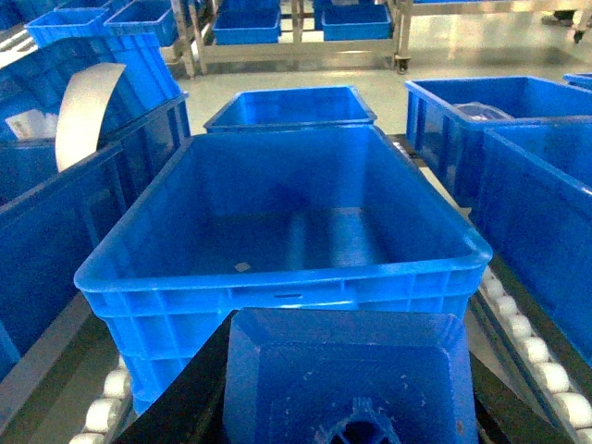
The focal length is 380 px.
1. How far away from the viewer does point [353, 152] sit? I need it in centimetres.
66.0 centimetres
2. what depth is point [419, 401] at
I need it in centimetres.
6.1 centimetres
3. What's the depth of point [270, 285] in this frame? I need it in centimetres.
26.5 centimetres
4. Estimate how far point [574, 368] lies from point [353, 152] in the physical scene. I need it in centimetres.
43.9 centimetres
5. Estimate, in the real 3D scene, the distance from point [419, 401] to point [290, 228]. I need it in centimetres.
60.7 centimetres
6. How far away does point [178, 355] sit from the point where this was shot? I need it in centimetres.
30.6 centimetres
